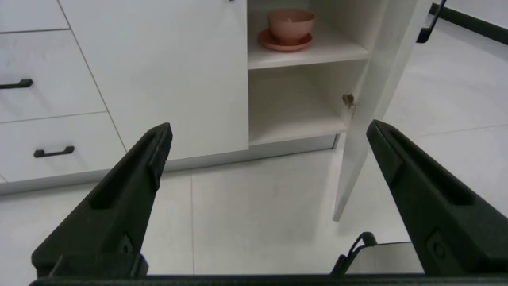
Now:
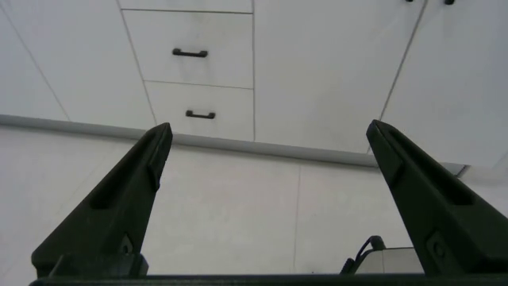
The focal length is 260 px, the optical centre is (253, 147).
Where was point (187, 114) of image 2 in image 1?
[37, 154]
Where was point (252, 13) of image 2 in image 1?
[70, 29]
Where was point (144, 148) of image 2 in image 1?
on the gripper
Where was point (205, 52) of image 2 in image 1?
[29, 81]
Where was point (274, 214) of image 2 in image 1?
[168, 237]
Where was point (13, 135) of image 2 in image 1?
out of view
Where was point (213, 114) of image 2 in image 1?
[71, 148]
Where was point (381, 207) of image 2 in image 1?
[274, 198]
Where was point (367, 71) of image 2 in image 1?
[219, 70]
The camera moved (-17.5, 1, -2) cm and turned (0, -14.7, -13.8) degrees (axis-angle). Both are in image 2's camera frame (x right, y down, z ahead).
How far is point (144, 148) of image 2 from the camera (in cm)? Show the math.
In image 1: it moves with the camera, so can't triangulate
Estimated depth ≈ 10.7 cm
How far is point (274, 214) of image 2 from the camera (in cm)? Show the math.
In image 1: (168, 237)
Lens distortion: small
Without the rotation = (168, 237) rotated by (0, 14.7, 13.8) degrees = (219, 218)
Parallax in x = 219 − 274 = -55 px
Pixels from centre = 219 − 253 = -34 px
Depth = (focal length × move right − pixels from centre × move ahead) / parallax = (260 × (-17.5) − (-34) × (-2)) / (-55) = (-4550 − 68) / (-55) = -4618 / (-55) = 84.0 cm
